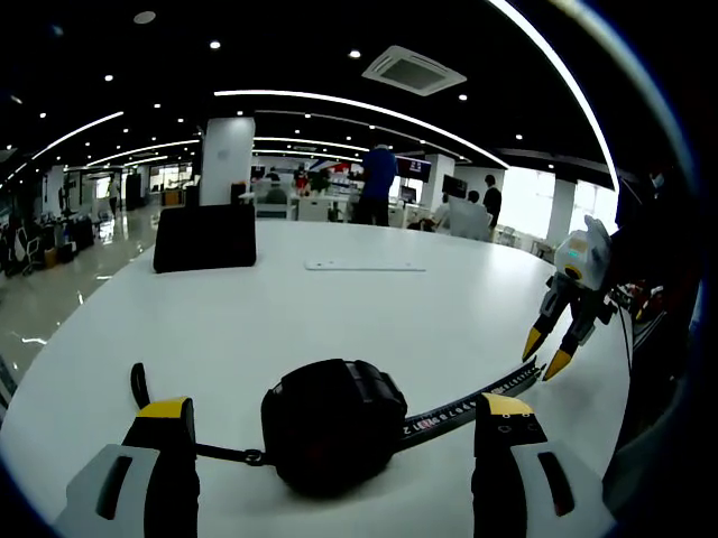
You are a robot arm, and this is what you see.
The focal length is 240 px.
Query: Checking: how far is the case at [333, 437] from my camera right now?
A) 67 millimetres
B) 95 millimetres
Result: B
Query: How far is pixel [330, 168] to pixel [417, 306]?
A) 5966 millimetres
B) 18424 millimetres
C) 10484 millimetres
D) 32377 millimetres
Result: A
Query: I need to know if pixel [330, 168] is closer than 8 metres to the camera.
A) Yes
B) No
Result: A
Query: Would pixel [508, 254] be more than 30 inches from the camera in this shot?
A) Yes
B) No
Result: A
